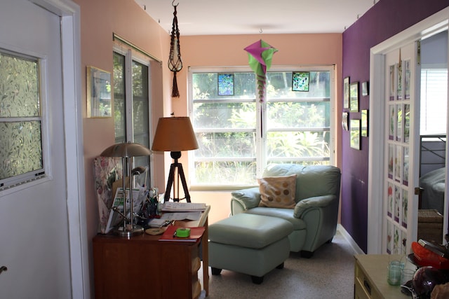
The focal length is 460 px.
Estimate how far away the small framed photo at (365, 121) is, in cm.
433.6
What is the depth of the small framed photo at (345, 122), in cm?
512.1
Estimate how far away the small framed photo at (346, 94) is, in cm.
507.0
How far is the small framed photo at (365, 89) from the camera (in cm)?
428.5
